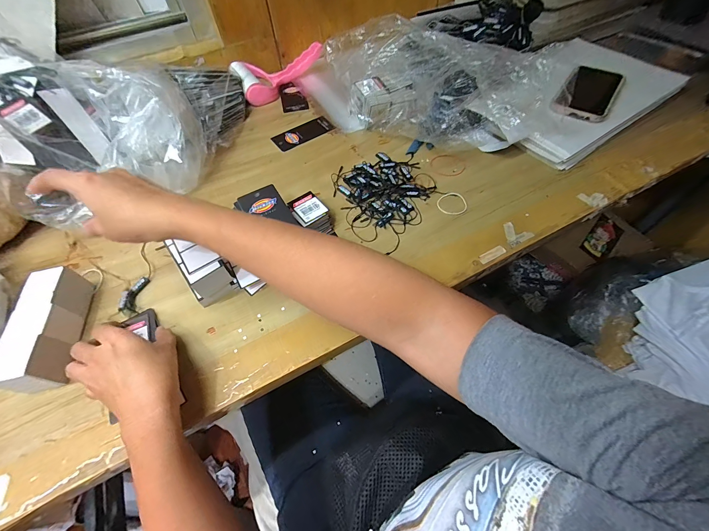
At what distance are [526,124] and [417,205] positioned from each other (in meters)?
0.22

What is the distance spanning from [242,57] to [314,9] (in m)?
0.18

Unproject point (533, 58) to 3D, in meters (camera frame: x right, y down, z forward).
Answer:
(0.201, -0.233, 0.337)

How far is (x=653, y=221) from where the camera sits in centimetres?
85.8

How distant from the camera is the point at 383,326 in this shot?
0.741ft

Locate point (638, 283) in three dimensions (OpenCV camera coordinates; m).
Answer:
(0.590, 0.038, 0.623)

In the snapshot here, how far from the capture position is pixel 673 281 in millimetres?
581

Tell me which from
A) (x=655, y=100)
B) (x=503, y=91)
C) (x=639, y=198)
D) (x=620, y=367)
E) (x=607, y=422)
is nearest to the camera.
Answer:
(x=607, y=422)

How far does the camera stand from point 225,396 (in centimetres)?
29.5

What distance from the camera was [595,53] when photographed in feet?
2.04

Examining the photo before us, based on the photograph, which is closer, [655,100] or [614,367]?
[655,100]

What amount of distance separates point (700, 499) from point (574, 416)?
0.164ft

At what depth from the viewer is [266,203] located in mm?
372

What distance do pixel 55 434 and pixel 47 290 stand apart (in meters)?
0.14

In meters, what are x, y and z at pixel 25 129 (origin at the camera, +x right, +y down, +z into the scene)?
(-0.422, -0.174, 0.385)

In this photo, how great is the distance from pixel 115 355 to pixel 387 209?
13.14 inches

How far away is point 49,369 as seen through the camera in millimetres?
291

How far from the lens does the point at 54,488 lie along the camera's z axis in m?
0.26

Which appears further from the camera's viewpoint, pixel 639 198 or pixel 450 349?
pixel 639 198

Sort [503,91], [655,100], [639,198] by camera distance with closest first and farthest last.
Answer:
[503,91] < [655,100] < [639,198]

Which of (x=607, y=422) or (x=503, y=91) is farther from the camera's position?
(x=503, y=91)

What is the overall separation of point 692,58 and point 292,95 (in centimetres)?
76.6

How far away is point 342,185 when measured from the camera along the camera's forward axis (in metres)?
0.45
